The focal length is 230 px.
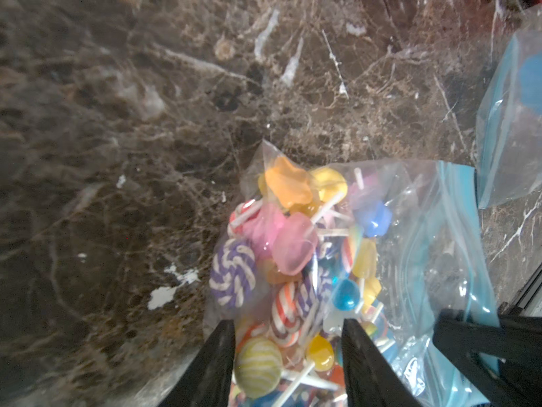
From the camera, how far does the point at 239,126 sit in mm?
101

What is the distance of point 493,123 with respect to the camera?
0.21 metres

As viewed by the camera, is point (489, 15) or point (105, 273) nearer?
point (105, 273)

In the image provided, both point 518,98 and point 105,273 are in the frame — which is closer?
point 105,273

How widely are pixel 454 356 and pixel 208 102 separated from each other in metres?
0.17

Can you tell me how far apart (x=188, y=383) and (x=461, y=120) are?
25.7 cm

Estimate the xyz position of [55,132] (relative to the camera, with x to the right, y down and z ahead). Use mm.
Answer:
(-66, -21, 75)

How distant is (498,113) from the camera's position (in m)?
0.20

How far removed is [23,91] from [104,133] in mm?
20

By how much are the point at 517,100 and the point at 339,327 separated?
257 millimetres

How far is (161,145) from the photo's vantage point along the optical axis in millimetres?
88

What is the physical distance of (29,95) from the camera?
0.235 feet

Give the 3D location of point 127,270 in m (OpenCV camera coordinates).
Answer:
(-0.052, 0.023, 0.088)

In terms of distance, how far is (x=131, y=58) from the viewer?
0.08 m

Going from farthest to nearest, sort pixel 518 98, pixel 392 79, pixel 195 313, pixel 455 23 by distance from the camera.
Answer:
pixel 518 98 > pixel 455 23 > pixel 392 79 > pixel 195 313

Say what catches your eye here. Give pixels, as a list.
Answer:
- held bag (416, 212)

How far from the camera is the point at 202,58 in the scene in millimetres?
91

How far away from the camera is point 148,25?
8.2cm
